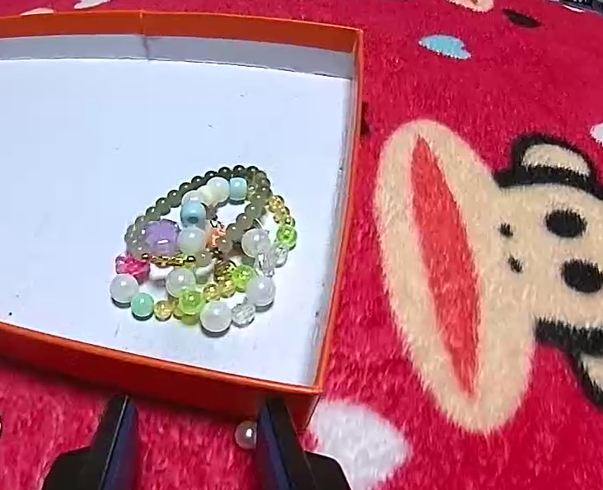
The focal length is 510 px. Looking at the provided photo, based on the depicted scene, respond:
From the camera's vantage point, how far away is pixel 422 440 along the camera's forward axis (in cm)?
14.2

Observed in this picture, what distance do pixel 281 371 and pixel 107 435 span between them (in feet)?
0.216

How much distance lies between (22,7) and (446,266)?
37.6 centimetres

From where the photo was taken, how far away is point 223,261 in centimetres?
17.1

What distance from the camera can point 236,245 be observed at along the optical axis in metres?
0.176

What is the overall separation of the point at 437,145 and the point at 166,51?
0.152 m

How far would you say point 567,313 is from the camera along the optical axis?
0.566 feet

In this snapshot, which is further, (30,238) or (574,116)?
(574,116)

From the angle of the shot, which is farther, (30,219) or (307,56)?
(307,56)

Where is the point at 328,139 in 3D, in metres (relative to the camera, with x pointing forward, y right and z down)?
(0.224, 0.013, -0.047)

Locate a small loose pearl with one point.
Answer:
(245, 433)

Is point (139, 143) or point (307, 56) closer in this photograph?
point (139, 143)

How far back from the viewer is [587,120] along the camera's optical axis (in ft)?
0.834

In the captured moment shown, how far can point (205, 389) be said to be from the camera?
0.427 ft

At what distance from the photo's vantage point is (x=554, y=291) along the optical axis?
179mm

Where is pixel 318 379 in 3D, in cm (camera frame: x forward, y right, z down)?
(12.7, 0.5, 3.4)

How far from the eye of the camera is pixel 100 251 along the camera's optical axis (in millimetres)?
176

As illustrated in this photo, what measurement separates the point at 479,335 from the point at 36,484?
0.493 feet
